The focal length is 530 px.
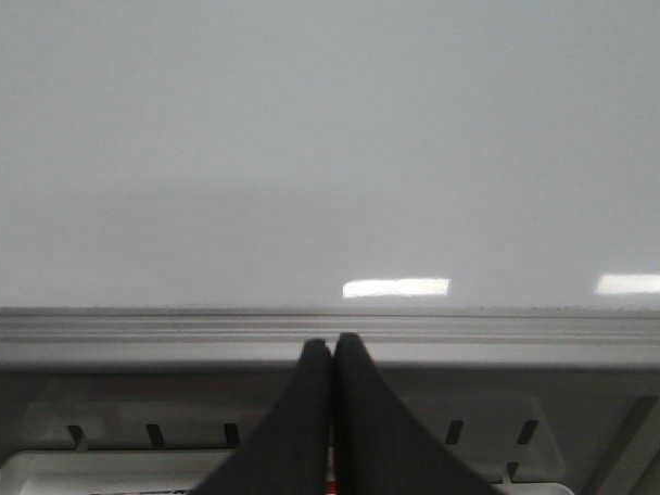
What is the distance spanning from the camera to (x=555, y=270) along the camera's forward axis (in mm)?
188

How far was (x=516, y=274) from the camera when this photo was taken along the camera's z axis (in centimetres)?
18.8

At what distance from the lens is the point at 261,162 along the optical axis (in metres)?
0.184

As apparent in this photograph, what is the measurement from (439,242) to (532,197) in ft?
0.120

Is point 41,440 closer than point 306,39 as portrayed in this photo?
No

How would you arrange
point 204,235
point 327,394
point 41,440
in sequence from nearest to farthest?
point 327,394, point 204,235, point 41,440

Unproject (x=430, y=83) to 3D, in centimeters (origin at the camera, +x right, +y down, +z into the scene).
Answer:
(3.5, -5.8, 18.5)

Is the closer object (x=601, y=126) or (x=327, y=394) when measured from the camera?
(x=327, y=394)

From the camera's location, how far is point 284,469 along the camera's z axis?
6.9cm

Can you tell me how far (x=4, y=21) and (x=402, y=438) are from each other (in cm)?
19.0

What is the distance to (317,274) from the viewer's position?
0.185 meters

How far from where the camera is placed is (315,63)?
184mm

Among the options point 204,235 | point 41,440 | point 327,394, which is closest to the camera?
point 327,394

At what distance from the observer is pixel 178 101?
0.600 ft

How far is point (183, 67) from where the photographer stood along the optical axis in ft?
0.599

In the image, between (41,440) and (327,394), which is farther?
(41,440)

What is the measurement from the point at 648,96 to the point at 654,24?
0.026 metres

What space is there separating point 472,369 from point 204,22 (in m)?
0.152

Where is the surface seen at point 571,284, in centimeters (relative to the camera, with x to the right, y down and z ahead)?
(8.5, 1.3, 18.9)

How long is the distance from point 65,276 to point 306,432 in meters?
0.136

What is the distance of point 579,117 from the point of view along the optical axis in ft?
0.613

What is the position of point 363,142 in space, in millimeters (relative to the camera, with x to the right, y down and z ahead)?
(12, -37, 185)
